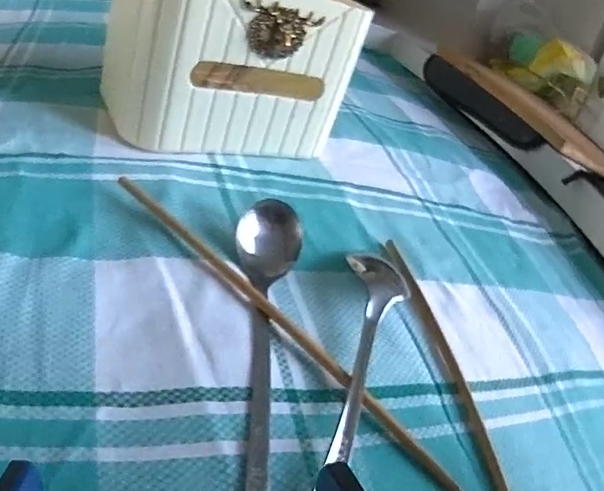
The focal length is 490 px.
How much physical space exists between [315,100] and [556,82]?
760 mm

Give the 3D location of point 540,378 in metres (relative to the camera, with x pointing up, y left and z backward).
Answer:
(-0.072, -0.152, -0.271)

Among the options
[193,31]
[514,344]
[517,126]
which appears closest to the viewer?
[193,31]

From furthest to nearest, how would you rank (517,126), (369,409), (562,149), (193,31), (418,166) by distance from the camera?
1. (517,126)
2. (562,149)
3. (418,166)
4. (193,31)
5. (369,409)

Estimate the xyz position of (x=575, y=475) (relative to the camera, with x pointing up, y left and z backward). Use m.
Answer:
(-0.111, -0.160, -0.219)

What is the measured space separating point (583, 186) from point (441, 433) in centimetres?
41.9

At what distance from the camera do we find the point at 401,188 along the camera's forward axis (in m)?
0.393

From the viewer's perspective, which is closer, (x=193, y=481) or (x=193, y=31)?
(x=193, y=481)

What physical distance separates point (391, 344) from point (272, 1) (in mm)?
206

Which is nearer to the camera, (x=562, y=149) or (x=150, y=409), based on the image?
(x=150, y=409)

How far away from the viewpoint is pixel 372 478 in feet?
0.566

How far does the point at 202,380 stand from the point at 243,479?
0.043m

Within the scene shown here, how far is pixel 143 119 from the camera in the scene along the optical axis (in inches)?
11.51

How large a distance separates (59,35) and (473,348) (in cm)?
49.6

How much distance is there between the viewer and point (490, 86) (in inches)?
25.25

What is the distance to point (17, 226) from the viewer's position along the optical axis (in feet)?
0.686

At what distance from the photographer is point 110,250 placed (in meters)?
0.219

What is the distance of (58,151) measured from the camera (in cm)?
27.2

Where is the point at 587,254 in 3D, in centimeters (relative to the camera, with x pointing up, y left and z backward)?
(0.7, -31.6, -47.3)

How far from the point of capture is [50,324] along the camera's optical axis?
0.172m

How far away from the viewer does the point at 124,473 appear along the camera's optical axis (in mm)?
137

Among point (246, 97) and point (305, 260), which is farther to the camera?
point (246, 97)

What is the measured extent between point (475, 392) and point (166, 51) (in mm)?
252
